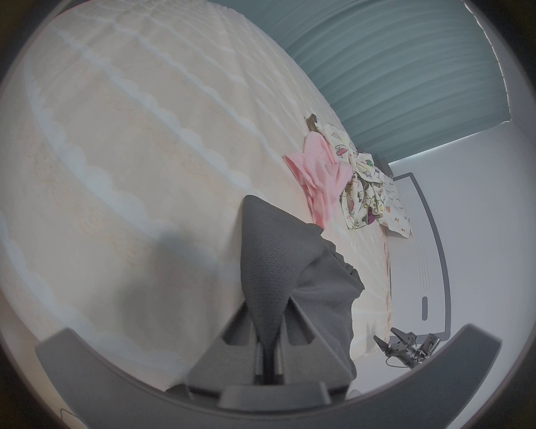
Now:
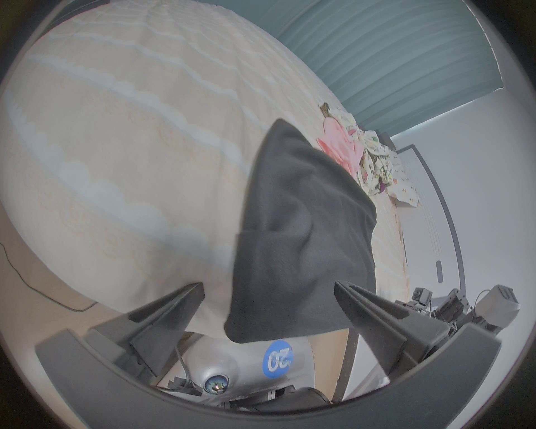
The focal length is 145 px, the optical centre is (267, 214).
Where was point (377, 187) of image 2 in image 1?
[364, 219]
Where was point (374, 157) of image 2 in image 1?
[366, 184]
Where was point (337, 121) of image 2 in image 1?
[323, 138]
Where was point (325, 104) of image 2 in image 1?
[312, 116]
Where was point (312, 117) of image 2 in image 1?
[288, 129]
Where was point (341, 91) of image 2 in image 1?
[344, 110]
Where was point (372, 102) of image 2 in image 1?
[374, 125]
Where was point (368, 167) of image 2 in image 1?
[356, 195]
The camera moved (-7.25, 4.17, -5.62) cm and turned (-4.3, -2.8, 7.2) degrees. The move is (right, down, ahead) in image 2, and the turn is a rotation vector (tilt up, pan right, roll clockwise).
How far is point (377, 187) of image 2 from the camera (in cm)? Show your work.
Match in image 1: (364, 219)
Lens distortion: too large to triangulate
Estimated depth ≈ 39.0 cm
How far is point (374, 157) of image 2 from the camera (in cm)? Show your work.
Match in image 1: (366, 184)
Lens distortion: too large to triangulate
Estimated depth ≈ 40.8 cm
